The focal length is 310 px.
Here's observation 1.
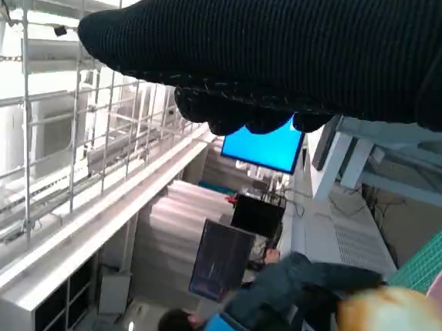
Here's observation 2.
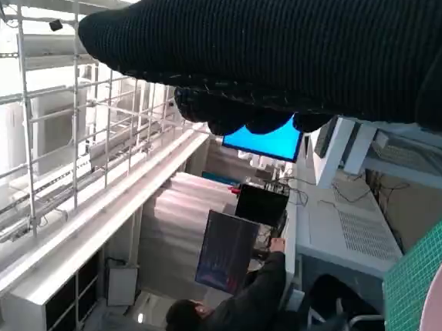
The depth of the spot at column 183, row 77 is 7.2 cm.
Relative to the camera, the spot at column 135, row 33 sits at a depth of 7.1 cm.
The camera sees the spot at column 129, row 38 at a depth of 7.2 cm.
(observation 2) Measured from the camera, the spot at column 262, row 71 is 6.3 cm away.
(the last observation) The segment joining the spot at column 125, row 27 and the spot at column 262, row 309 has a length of 134.4 cm.
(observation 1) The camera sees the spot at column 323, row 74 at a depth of 6.1 cm.
